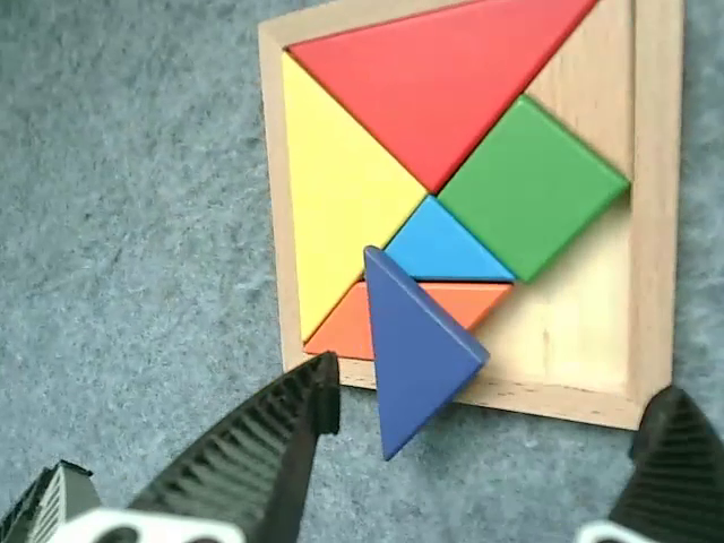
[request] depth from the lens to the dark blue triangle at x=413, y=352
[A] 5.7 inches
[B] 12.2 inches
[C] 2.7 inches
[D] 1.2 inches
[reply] A
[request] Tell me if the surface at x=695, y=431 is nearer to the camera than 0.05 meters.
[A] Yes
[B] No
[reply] B
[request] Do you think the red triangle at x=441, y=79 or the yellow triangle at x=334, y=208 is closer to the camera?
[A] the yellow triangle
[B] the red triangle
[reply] B
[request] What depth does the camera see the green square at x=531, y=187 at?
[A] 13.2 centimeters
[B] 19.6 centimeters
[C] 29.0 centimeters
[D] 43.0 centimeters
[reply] A
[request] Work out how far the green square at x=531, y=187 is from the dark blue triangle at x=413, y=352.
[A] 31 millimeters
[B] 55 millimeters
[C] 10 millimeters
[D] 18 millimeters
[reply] B
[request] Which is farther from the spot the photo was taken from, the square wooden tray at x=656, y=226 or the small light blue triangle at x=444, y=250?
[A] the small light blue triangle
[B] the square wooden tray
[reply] A
